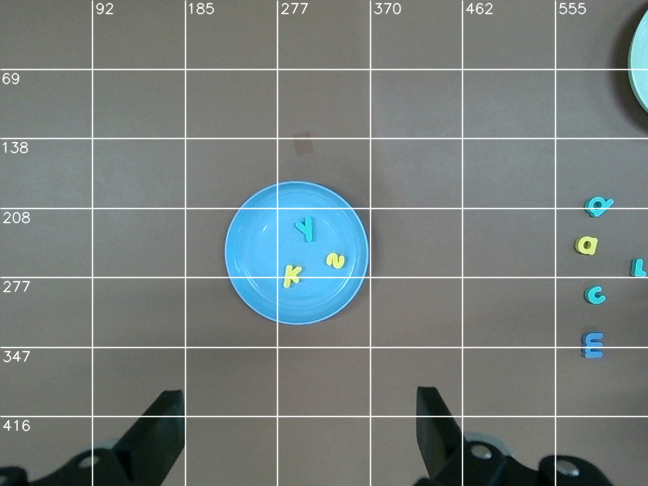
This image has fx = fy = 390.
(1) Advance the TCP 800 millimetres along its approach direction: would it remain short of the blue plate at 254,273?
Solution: no
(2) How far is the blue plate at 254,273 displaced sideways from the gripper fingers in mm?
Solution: left by 94 millimetres
